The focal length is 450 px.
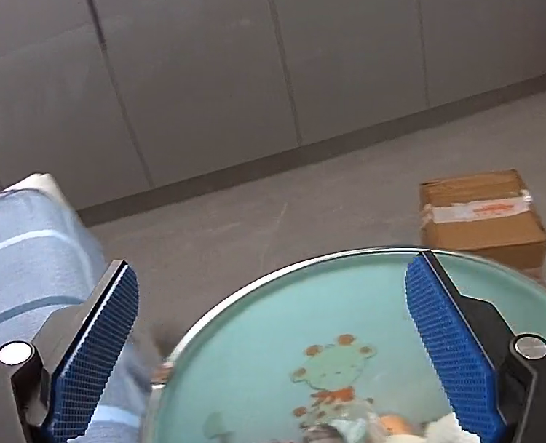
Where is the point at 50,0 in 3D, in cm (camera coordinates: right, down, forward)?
(-52.7, -49.9, 86.8)

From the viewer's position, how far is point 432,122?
51.07 inches

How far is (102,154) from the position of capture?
112.3 cm

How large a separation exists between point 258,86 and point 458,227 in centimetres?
63.7

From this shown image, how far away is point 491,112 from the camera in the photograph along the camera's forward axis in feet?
4.344

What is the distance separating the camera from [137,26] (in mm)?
957

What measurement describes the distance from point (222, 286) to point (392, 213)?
434 millimetres

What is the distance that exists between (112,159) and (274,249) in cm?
49.2

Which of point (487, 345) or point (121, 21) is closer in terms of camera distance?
point (487, 345)

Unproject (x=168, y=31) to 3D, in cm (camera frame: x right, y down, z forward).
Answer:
(-25.1, -44.5, 98.2)

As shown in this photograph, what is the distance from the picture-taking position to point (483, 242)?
68.7 centimetres

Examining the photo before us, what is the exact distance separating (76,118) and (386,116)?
85.5 cm

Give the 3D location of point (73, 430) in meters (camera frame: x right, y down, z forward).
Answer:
(-0.038, 0.042, 0.075)

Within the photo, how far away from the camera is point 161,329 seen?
0.928 metres

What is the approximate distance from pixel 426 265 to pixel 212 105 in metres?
1.072

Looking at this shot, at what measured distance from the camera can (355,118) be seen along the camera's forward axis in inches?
48.44

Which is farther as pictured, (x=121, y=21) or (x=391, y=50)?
(x=391, y=50)

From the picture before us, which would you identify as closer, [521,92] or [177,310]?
[177,310]

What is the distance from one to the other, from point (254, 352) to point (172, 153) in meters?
0.972

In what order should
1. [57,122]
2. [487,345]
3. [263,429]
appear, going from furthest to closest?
1. [57,122]
2. [263,429]
3. [487,345]

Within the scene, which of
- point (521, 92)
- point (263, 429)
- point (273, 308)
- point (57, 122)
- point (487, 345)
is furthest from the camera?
point (521, 92)

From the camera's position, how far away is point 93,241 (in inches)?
17.22

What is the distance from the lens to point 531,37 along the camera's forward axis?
1.202 metres
